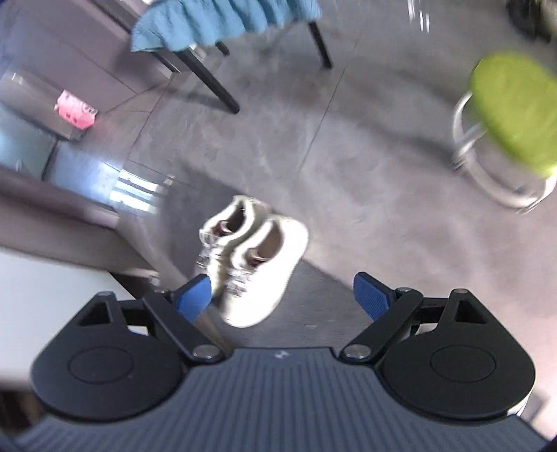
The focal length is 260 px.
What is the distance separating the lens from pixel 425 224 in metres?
0.47

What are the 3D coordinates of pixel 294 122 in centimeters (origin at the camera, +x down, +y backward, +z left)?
(-26.3, -62.4, -2.5)

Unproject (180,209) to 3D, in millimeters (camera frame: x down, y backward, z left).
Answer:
(-48, -711, 303)

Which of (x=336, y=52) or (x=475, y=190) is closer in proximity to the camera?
(x=475, y=190)

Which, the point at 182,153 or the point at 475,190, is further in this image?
the point at 182,153

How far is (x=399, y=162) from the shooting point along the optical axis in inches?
19.99

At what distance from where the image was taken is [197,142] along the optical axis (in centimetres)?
74.6

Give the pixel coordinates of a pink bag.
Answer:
(74, 109)

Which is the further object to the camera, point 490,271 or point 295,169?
point 295,169

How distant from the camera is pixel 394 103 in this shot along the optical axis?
535mm

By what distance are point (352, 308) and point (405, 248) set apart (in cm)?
15.9

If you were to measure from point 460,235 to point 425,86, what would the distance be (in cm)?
37.6

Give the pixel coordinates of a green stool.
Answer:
(512, 110)

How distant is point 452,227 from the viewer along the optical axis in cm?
44.2

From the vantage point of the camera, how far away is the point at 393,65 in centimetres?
55.5

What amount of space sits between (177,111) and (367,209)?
757 mm

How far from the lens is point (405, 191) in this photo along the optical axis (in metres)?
0.49

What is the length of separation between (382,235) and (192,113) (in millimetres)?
722

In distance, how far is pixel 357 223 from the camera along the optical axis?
520 mm
